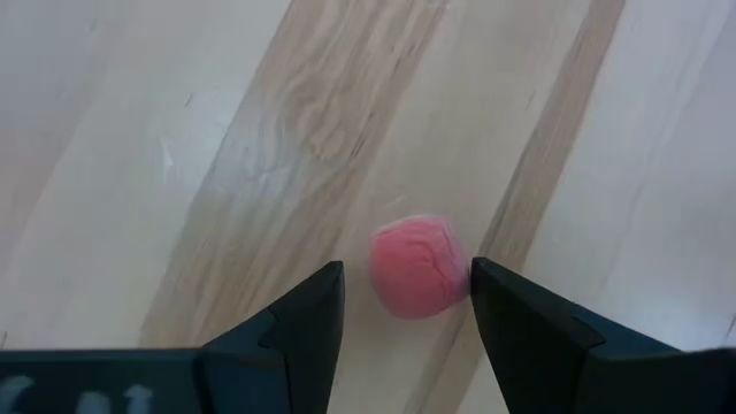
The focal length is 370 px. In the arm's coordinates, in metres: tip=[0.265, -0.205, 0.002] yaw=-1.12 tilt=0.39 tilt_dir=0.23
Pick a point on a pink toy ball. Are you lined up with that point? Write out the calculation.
Pink toy ball: pixel (419, 268)
Spot straight below the gripper: (403, 273)
Gap right in the picture: about 0.005 m
Gap up in the picture: about 0.002 m
Picture right, in the arm's axes = (cos(yaw), sin(yaw)) = (cos(-1.12), sin(-1.12)) = (0.436, -0.900)
Picture up, in the arm's axes = (-sin(yaw), cos(yaw)) = (0.900, 0.436)
Move = gap right * picture right + gap up * picture up = 0.005 * (0.436, -0.900) + 0.002 * (0.900, 0.436) = (0.004, -0.004) m
Target = tip + move = (0.265, -0.205) + (0.004, -0.004) = (0.269, -0.209) m
Distance to move = sqrt(0.004^2 + (-0.004)^2) = 0.006 m
Lined up (within 0.02 m)? 0.006 < 0.02, so yes
